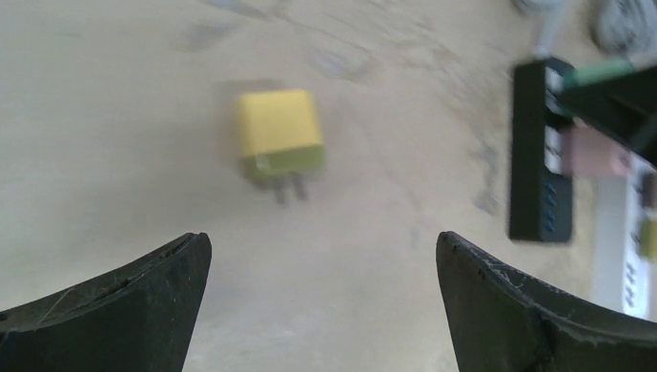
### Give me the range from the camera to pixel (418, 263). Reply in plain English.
Roughly 0.294 metres from the viewpoint.

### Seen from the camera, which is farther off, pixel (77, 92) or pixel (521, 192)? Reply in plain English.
Pixel (521, 192), I'd say.

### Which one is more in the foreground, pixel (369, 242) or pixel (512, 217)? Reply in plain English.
It looks like pixel (369, 242) is nearer.

